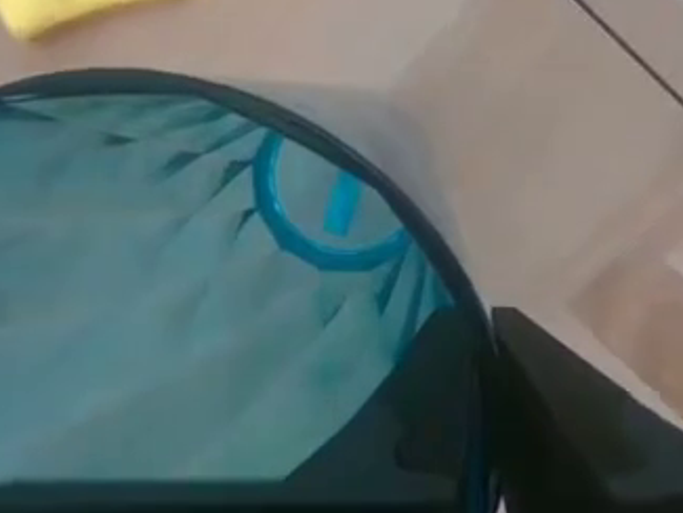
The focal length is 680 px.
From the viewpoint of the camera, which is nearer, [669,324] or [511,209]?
[511,209]

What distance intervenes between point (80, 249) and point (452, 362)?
7.7 cm

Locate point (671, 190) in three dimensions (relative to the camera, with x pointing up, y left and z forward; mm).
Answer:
(25, -126, 246)

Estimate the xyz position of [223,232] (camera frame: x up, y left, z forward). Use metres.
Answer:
(0.005, 0.024, 0.146)

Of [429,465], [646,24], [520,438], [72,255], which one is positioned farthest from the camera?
[646,24]

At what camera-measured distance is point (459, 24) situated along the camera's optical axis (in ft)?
0.836

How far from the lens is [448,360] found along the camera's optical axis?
0.086 m

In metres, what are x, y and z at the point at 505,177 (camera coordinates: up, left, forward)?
(0.031, -0.065, 0.263)

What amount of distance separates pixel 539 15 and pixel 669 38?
0.168 feet

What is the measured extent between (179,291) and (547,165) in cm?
16.8

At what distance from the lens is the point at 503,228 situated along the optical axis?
10.53 inches

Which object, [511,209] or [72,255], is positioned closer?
[72,255]

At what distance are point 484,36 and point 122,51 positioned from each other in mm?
187

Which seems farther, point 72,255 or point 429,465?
point 72,255

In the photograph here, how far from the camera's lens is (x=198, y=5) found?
0.285 meters

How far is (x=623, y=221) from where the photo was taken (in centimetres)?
25.4

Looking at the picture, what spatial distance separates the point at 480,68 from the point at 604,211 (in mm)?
74

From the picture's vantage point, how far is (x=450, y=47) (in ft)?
0.845

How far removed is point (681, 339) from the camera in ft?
0.971

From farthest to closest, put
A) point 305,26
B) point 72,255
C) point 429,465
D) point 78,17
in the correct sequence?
point 78,17
point 305,26
point 72,255
point 429,465

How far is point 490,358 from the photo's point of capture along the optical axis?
99 mm

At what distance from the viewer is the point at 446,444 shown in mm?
65
